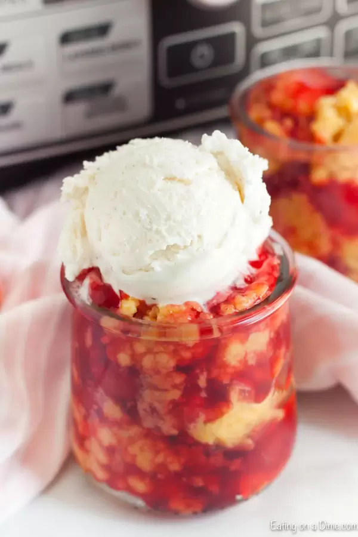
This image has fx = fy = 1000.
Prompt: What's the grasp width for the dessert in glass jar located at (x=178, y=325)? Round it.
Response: 0.07 metres

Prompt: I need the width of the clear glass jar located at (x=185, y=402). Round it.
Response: 0.07 metres

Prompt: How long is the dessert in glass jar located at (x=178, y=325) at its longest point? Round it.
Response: 0.12 metres

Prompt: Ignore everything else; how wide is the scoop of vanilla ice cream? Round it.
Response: 0.06 metres

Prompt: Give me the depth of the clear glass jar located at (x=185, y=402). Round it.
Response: 0.31 metres

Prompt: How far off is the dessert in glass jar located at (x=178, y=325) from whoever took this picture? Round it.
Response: 0.30 metres

